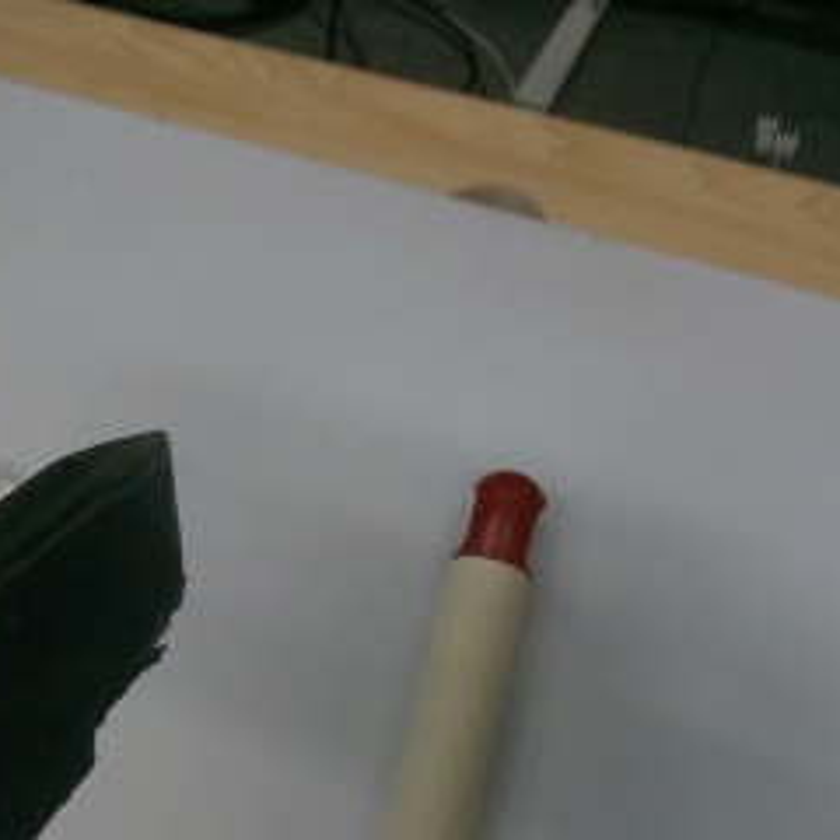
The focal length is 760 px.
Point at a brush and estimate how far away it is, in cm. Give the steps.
Location: (477, 673)
Endpoints: (427, 649), (512, 669)
Span in pixels = sqrt((512 - 427)^2 + (669 - 649)^2) = 87 px
Real span ≈ 2.3 cm
Distance = focal length * real span / span in pixels = 760 * 2.3 / 87 = 20.1 cm
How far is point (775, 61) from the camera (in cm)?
153.4
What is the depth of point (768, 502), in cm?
24.3
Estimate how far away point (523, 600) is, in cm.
20.5
